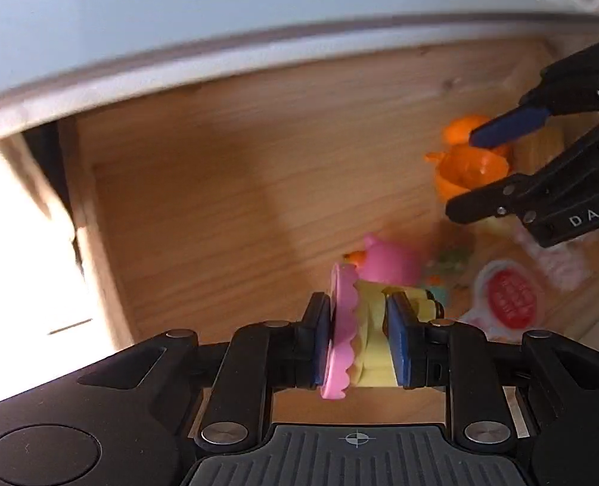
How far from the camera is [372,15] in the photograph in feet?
0.480

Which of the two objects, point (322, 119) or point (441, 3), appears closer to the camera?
point (441, 3)

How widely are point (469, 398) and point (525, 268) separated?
0.271m

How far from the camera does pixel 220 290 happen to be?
261mm

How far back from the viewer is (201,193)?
28.1 centimetres

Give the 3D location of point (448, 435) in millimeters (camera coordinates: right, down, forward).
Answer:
(23, 31, 64)

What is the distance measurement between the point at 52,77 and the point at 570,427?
14.8cm

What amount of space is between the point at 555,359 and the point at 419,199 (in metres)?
0.246

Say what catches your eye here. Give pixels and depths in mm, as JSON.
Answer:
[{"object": "toy cupcake", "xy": [347, 339], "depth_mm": 130}, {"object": "red-and-white round pack", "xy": [508, 300], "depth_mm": 286}, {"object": "orange pumpkin shell", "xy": [466, 166], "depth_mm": 302}, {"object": "wooden drawer", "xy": [211, 173], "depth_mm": 288}]

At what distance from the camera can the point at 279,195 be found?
29.4 centimetres

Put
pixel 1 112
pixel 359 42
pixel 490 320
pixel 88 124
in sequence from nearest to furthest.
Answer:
pixel 1 112, pixel 359 42, pixel 88 124, pixel 490 320

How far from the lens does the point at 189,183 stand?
282 millimetres

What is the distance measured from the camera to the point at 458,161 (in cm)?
30.6

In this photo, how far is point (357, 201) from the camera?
0.304 m

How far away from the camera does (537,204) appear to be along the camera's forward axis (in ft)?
0.587

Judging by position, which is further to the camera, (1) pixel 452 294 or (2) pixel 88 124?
(1) pixel 452 294

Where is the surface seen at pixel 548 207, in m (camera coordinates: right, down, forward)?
(0.108, -0.014, 0.173)

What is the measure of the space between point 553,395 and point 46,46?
0.526ft
